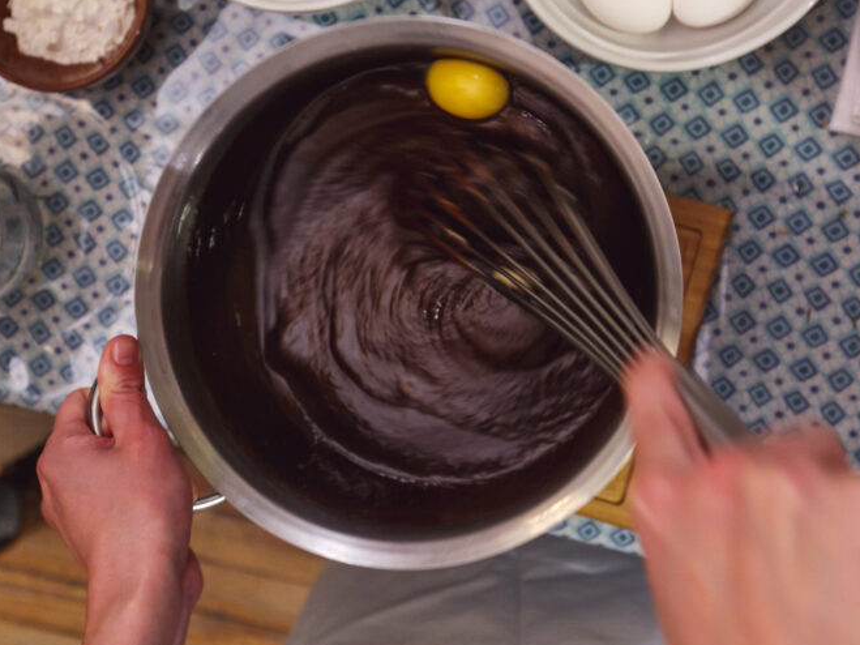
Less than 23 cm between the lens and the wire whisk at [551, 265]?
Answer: no
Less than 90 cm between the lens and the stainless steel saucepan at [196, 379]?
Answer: yes
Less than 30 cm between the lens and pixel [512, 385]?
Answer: no
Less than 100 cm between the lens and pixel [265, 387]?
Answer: yes
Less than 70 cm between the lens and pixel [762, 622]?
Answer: yes
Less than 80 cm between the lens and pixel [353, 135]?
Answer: yes
